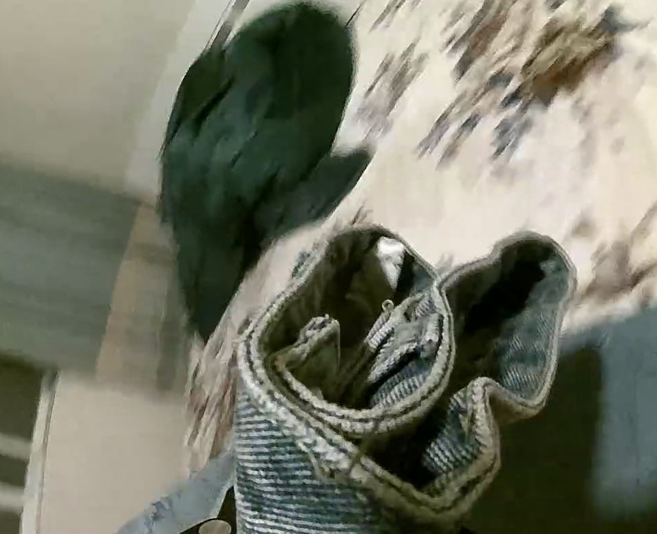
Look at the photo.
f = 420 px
closest to lens, point (x=119, y=51) or point (x=606, y=122) - Point (x=606, y=122)
point (x=136, y=33) distance from lens - 1276 mm
closest between point (x=157, y=382) and point (x=430, y=87) - Point (x=430, y=87)
camera depth of point (x=556, y=67) - 385 mm
point (x=488, y=174) camera distance - 438 mm
point (x=136, y=33) to point (x=157, y=382) dist - 1352 mm
